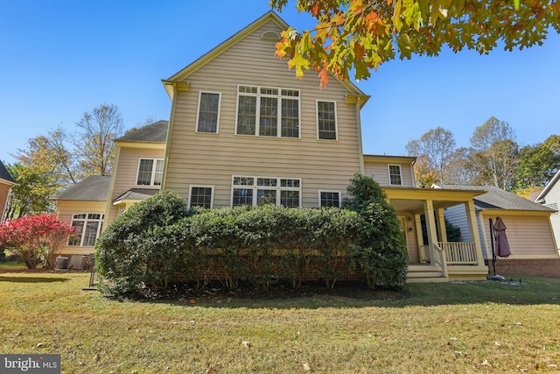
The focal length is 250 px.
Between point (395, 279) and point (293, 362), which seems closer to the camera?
point (293, 362)

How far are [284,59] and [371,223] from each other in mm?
7753

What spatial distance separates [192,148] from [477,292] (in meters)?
10.6

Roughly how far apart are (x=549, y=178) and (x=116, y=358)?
150 feet

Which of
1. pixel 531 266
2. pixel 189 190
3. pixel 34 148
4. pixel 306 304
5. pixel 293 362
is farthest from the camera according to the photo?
pixel 34 148

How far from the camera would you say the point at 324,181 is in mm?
9992

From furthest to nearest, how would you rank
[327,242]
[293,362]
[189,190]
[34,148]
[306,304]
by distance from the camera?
[34,148] > [189,190] > [327,242] > [306,304] > [293,362]

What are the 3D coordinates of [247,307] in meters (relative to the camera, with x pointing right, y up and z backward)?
(-0.75, -2.78, -5.85)

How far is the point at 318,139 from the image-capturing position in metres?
10.3

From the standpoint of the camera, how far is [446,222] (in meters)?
16.0

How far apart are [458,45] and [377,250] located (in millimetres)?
5366

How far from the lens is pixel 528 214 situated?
14500mm

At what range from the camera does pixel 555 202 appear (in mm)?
20078

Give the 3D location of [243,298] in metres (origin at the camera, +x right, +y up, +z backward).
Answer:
(-0.97, -2.98, -6.81)

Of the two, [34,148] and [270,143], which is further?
[34,148]

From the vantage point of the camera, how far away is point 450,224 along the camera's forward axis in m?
15.7

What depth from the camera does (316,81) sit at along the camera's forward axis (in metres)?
10.8

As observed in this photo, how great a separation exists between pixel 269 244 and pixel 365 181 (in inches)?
158

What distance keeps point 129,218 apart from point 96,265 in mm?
1514

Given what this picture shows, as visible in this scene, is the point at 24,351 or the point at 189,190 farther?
the point at 189,190

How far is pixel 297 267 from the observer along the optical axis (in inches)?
296

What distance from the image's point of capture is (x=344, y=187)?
33.0 feet

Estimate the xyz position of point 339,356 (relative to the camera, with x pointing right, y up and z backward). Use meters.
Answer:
(0.78, -2.20, -3.30)
